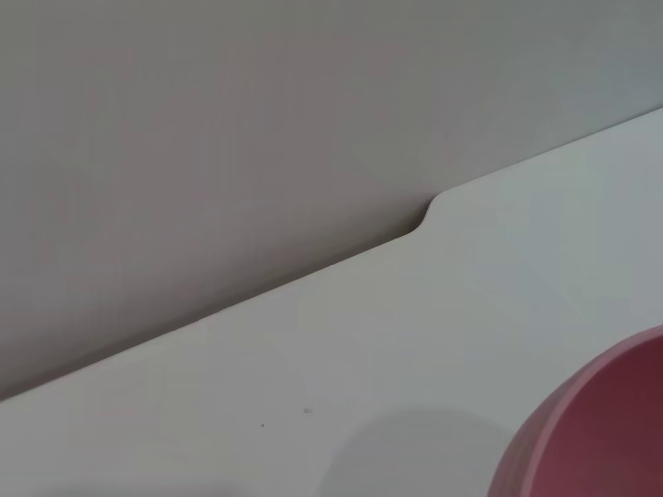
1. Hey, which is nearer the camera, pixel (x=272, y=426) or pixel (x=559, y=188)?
pixel (x=272, y=426)
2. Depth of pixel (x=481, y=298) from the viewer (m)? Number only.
0.402
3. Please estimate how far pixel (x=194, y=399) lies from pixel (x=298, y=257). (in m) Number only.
0.135
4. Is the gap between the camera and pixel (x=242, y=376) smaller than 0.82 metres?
Yes.
